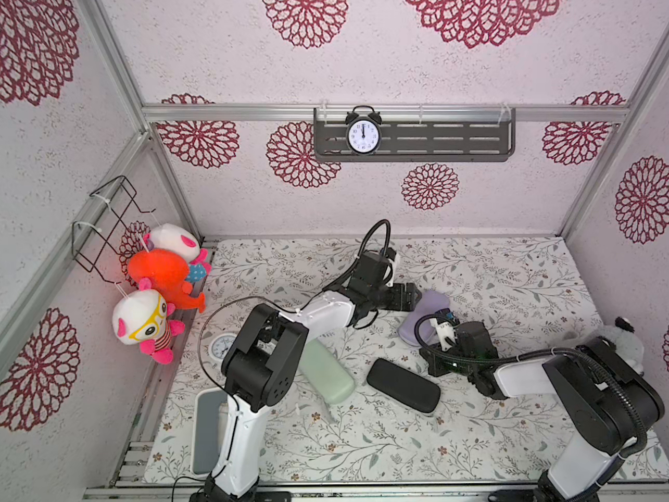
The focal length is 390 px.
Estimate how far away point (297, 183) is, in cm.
113.0
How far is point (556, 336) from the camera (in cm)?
101.4
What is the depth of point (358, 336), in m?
1.013
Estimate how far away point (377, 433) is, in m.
0.857
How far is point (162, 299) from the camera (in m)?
0.869
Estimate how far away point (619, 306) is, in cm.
103.9
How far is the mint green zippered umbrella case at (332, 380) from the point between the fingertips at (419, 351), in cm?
22.9
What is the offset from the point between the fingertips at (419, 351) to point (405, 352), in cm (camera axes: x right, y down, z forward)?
-3.5, 0.6, 1.6
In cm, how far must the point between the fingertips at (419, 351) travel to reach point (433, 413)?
15.9
